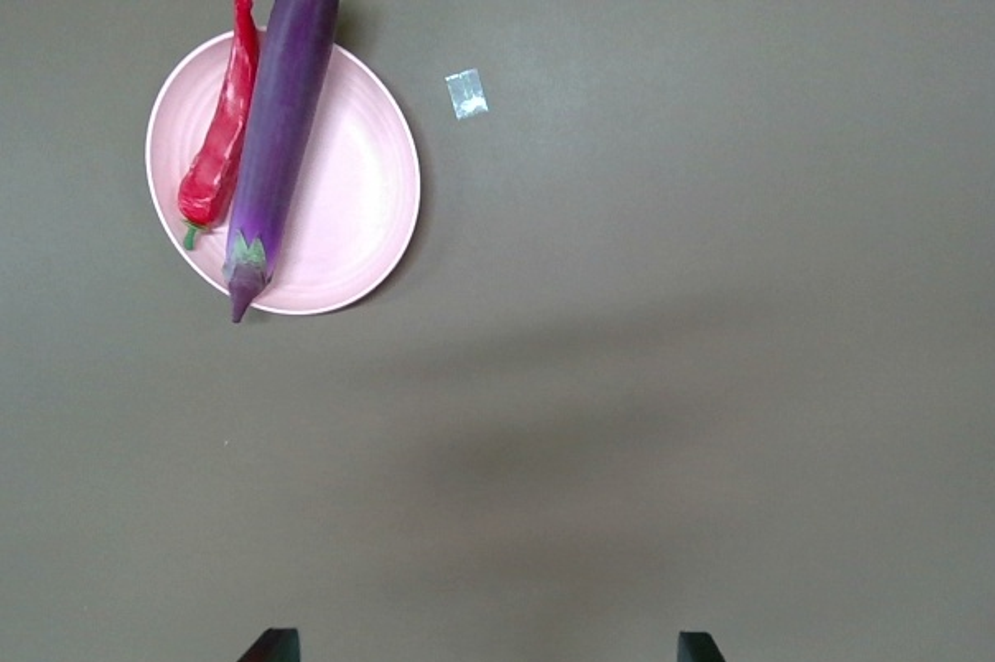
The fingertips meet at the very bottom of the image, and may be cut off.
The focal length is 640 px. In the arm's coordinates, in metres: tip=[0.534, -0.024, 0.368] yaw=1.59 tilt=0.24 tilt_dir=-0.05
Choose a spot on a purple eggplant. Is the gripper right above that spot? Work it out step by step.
Purple eggplant: at (302, 25)
Spot straight below the gripper: (525, 329)
Gap right in the picture ~ -0.138 m
Gap up in the picture ~ 0.214 m
Picture right, in the arm's axes = (cos(yaw), sin(yaw)) = (cos(1.59), sin(1.59)) = (-0.019, 1.000)
Picture up, in the arm's axes = (-sin(yaw), cos(yaw)) = (-1.000, -0.019)
Move = gap right * picture right + gap up * picture up = -0.138 * (-0.019, 1.000) + 0.214 * (-1.000, -0.019) = (-0.211, -0.142) m
Goal = tip + move = (0.534, -0.024) + (-0.211, -0.142) = (0.323, -0.166) m
Length of the move = sqrt((-0.211)**2 + (-0.142)**2) = 0.254 m
Lined up (within 0.02 m)? 0.254 >= 0.02, so no
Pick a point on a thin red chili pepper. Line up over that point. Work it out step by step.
Thin red chili pepper: at (206, 188)
Spot straight below the gripper: (525, 329)
Gap right in the picture ~ -0.230 m
Gap up in the picture ~ 0.115 m
Picture right, in the arm's axes = (cos(yaw), sin(yaw)) = (cos(1.59), sin(1.59)) = (-0.019, 1.000)
Picture up, in the arm's axes = (-sin(yaw), cos(yaw)) = (-1.000, -0.019)
Move = gap right * picture right + gap up * picture up = -0.230 * (-0.019, 1.000) + 0.115 * (-1.000, -0.019) = (-0.111, -0.232) m
Goal = tip + move = (0.534, -0.024) + (-0.111, -0.232) = (0.423, -0.256) m
Length of the move = sqrt((-0.111)**2 + (-0.232)**2) = 0.257 m
Already lined up (within 0.02 m)? 0.257 >= 0.02, so no
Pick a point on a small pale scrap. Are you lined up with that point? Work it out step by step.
Small pale scrap: at (467, 89)
Spot straight below the gripper: (525, 329)
Gap right in the picture ~ -0.039 m
Gap up in the picture ~ 0.180 m
Picture right, in the arm's axes = (cos(yaw), sin(yaw)) = (cos(1.59), sin(1.59)) = (-0.019, 1.000)
Picture up, in the arm's axes = (-sin(yaw), cos(yaw)) = (-1.000, -0.019)
Move = gap right * picture right + gap up * picture up = -0.039 * (-0.019, 1.000) + 0.180 * (-1.000, -0.019) = (-0.179, -0.042) m
Goal = tip + move = (0.534, -0.024) + (-0.179, -0.042) = (0.355, -0.066) m
Length of the move = sqrt((-0.179)**2 + (-0.042)**2) = 0.184 m
Lined up (within 0.02 m)? 0.184 >= 0.02, so no
